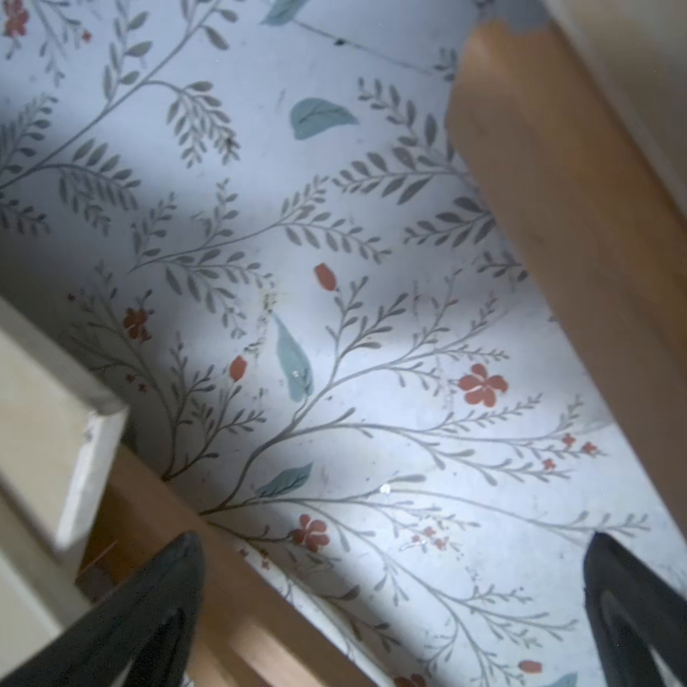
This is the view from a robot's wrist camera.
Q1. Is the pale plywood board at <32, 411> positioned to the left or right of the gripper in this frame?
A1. left

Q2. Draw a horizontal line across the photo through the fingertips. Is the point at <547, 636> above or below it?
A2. below

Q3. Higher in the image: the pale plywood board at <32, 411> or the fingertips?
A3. the pale plywood board at <32, 411>

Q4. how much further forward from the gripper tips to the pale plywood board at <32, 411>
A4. about 1.9 cm

